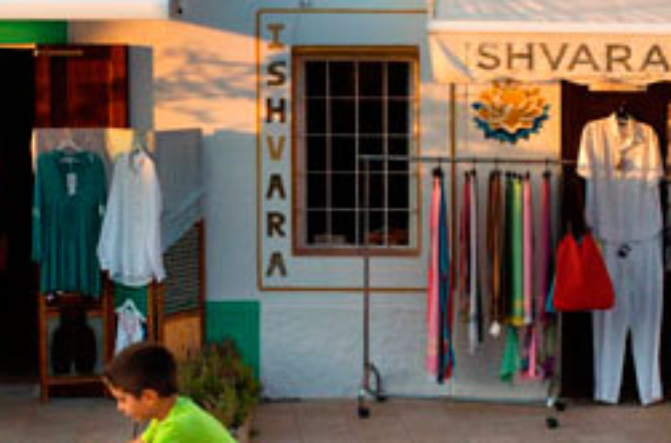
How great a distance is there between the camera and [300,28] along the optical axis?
10737 millimetres

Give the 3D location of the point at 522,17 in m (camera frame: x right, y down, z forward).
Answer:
(1.19, -1.30, 9.42)

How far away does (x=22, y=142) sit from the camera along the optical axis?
533 inches

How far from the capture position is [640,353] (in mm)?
10548

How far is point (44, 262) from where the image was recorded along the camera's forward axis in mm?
9837

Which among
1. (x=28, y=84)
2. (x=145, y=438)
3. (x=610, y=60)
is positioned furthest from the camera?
(x=28, y=84)

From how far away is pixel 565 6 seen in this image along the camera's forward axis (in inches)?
376

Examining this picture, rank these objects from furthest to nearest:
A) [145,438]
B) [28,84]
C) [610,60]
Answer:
1. [28,84]
2. [610,60]
3. [145,438]

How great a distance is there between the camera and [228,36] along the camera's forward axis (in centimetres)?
1077

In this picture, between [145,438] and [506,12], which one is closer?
[145,438]

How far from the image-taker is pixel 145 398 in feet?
15.6

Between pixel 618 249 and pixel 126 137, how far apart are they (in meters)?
3.53

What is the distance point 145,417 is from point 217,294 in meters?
5.89

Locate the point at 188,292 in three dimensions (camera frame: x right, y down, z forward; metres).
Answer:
(-1.04, 0.50, 10.44)

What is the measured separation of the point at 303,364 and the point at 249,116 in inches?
73.1

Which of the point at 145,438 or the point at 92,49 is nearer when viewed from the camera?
the point at 145,438

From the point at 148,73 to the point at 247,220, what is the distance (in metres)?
1.29

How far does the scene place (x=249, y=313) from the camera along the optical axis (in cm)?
1075

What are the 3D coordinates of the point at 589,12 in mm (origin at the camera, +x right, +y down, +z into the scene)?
(1630, -1346, 9503)

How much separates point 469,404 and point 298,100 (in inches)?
100

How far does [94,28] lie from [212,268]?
6.35 ft

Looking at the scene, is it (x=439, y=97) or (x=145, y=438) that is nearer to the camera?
(x=145, y=438)

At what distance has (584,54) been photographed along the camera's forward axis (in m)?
9.35
